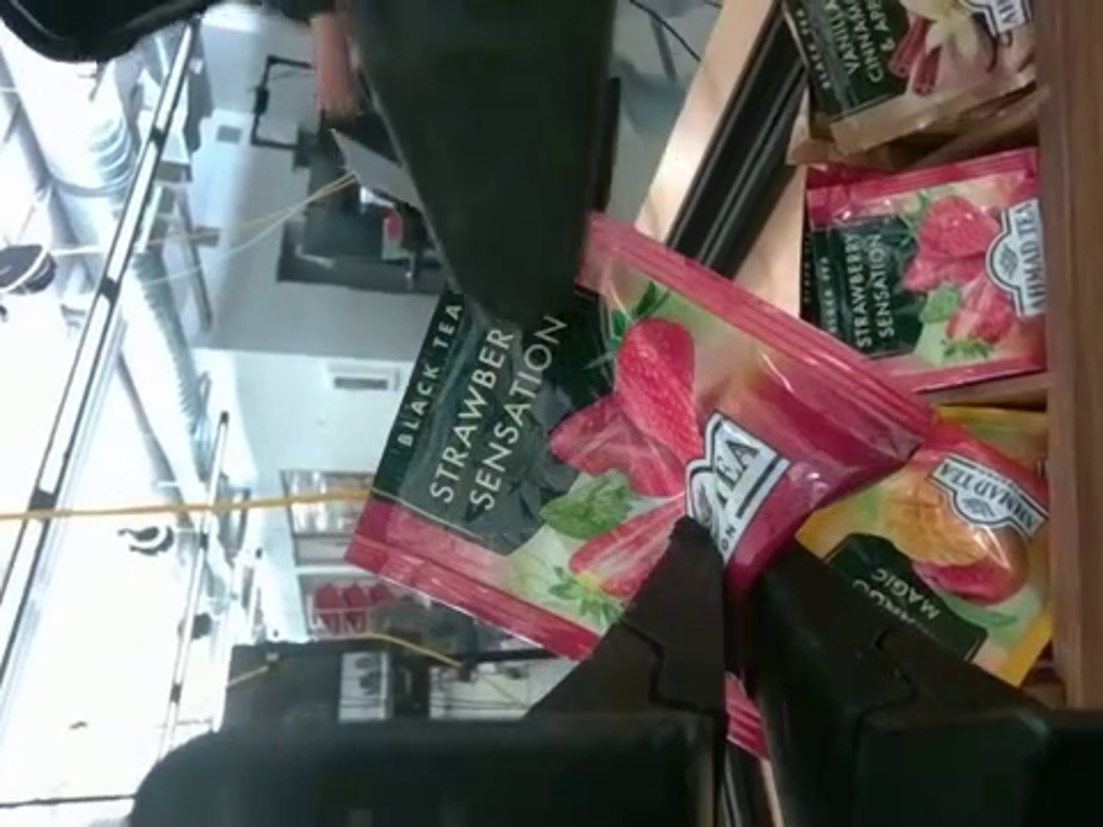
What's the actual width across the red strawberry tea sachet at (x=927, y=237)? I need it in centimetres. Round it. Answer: 6 cm
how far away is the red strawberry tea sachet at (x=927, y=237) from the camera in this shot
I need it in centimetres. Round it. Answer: 22 cm
